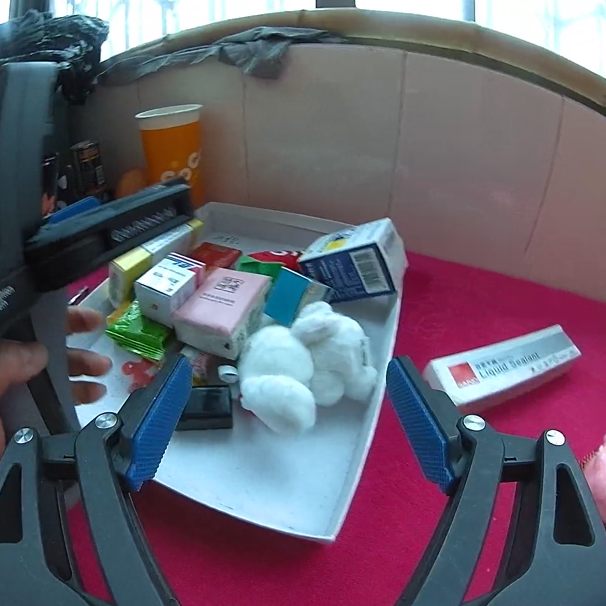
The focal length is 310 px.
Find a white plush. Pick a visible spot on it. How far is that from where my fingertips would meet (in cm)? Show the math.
Where the fingertips would meet: at (290, 370), depth ≈ 12.9 cm
White plush: at (335, 339), depth ≈ 19.3 cm
Forward = object depth − fingertip depth = 19.3 − 12.9 = 6.4 cm
Right of the fingertips ≈ 2.9 cm
Down from the fingertips ≈ -0.1 cm
Total distance = √(forward² + right² + down²) = √(6.4² + 2.9² + (-0.1)²) = 7.0 cm
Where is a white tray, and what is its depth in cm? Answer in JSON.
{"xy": [293, 485], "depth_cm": 16.7}
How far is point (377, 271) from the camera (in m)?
0.24
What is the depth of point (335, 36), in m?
0.29
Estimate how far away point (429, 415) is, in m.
0.08
